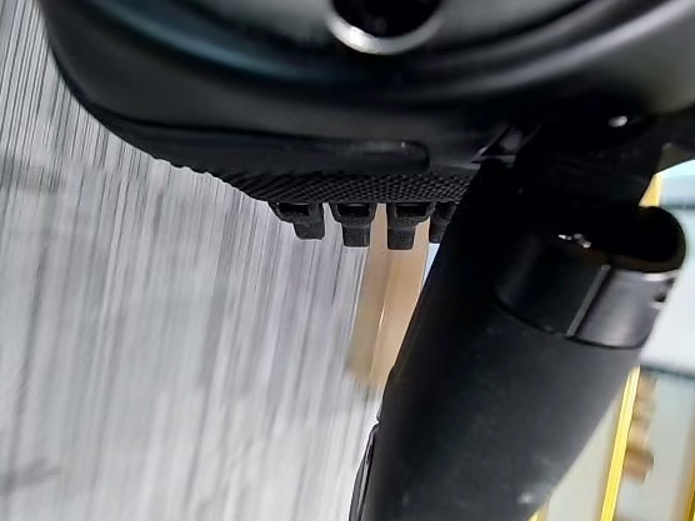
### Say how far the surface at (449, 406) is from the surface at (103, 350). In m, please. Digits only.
0.641

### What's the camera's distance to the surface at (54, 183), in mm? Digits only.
515

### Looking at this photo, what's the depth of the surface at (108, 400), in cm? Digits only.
59.2

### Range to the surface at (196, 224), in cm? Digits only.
65.9

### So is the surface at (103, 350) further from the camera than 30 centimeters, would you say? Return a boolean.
true

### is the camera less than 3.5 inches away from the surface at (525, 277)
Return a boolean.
true

